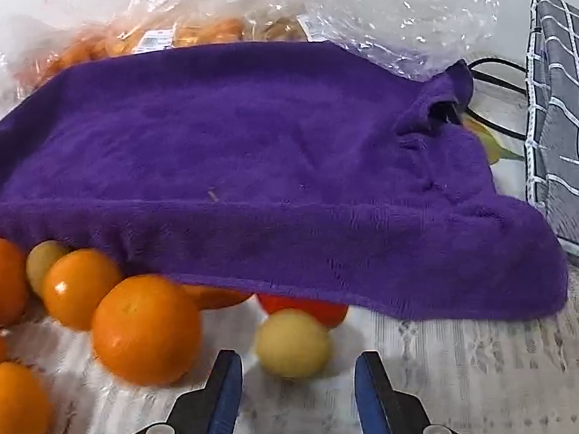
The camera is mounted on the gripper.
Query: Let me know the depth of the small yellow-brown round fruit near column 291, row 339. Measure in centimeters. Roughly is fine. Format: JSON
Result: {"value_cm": 12}
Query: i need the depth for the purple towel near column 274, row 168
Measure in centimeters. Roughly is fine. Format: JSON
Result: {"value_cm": 20}
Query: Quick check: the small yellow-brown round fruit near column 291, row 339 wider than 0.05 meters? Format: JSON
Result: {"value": false}
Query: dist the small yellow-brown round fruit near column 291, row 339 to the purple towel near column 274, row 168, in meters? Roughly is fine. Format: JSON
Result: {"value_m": 0.11}
